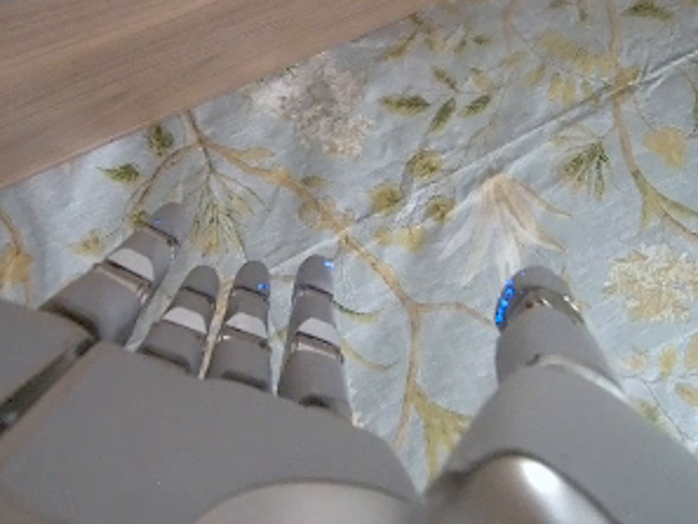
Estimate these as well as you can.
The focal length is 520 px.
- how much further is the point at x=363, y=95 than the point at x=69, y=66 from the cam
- about 197 millimetres
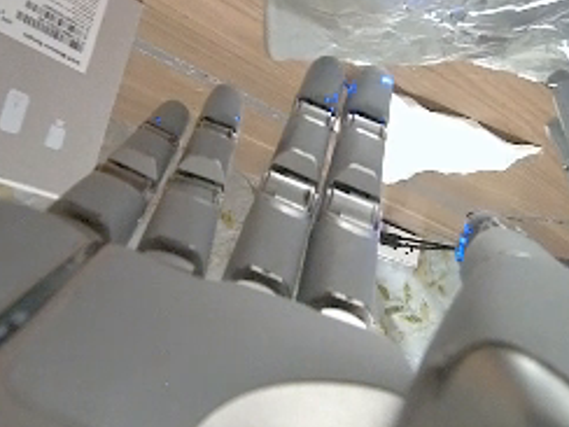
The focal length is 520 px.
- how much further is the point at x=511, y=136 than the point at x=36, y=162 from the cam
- about 77 millimetres
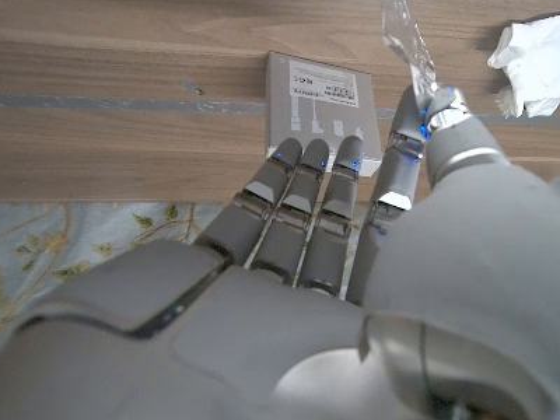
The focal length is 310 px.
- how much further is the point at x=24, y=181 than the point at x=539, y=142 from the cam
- about 146 millimetres
